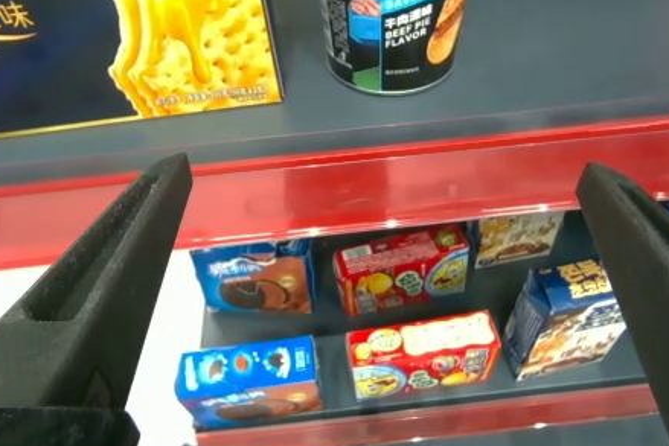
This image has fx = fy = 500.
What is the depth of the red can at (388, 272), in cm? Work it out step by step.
Actual span: about 16.2 cm
Edge pixels: (338, 283), (468, 255)
Span in pixels = sqrt((468 - 338)^2 + (283 - 255)^2) = 133 px
Distance from the camera = focal length * actual span / span in pixels = 500 * 16.2 / 133 = 60.9 cm
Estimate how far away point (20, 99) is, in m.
0.251
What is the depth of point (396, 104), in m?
0.264
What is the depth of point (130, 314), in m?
0.093
